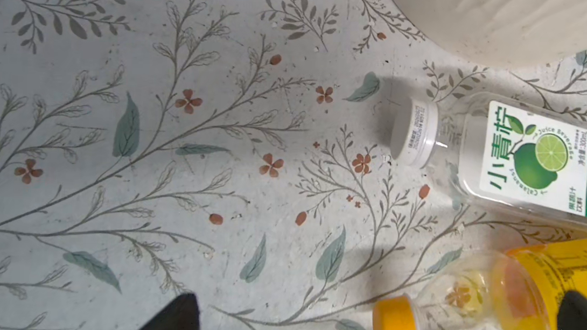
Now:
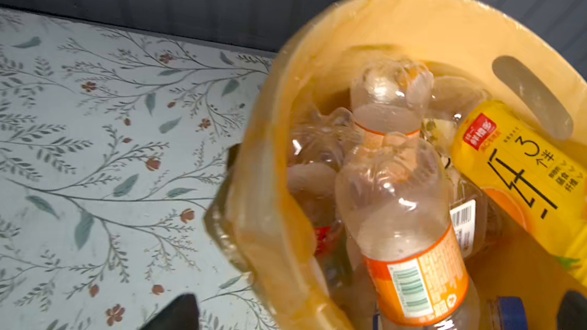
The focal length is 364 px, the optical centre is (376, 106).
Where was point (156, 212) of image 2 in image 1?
out of view
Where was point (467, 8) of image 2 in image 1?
out of view
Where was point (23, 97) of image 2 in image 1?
out of view
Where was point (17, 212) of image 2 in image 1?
out of view
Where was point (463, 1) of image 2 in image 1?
out of view
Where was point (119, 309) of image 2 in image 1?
out of view
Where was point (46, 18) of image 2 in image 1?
out of view
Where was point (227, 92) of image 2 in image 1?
out of view
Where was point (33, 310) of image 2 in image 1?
out of view
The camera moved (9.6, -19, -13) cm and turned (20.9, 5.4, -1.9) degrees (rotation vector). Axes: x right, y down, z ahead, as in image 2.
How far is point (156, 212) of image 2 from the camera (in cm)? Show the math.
In image 1: out of view, so can't triangulate
Depth ≈ 41.3 cm
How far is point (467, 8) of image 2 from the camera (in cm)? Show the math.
In image 1: out of view, so can't triangulate
Depth ≈ 29.6 cm
